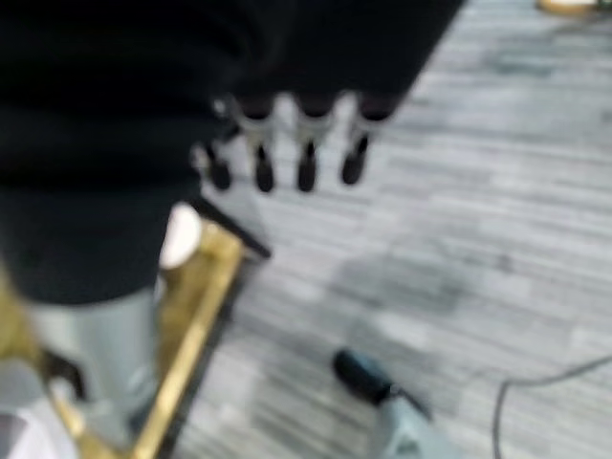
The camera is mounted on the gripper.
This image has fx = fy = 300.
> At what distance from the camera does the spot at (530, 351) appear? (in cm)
Approximately 54.2 cm.
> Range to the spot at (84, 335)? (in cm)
Approximately 9.9 cm.
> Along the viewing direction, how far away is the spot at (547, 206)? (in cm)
Approximately 61.9 cm.
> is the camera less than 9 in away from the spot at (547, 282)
Nope.
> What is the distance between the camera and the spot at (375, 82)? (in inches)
Approximately 3.9 in.
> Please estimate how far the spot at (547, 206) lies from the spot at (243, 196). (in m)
Approximately 0.707 m.
